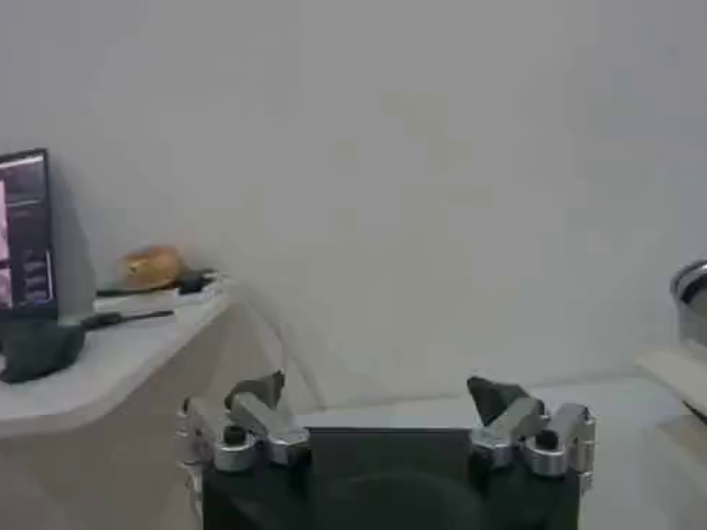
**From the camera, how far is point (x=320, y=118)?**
Looks like 646 millimeters.

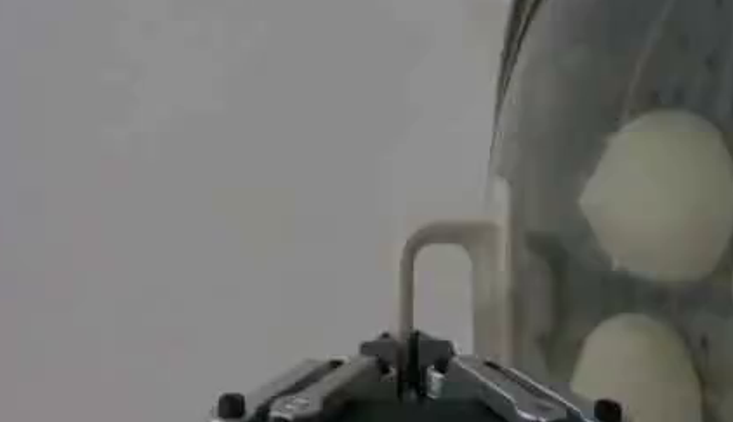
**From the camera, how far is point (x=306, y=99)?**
Looks like 644 millimeters.

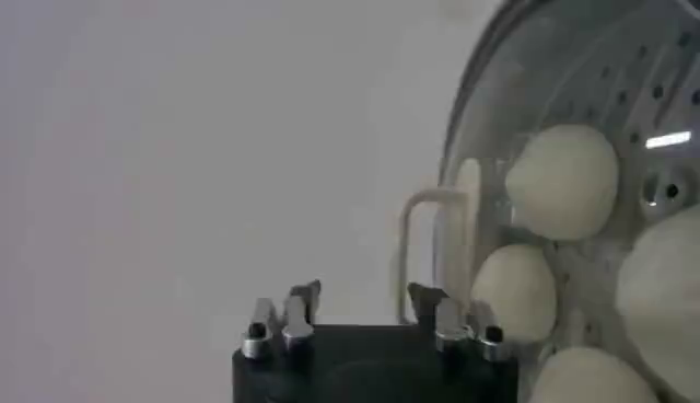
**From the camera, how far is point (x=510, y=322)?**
Looks like 281 millimeters.

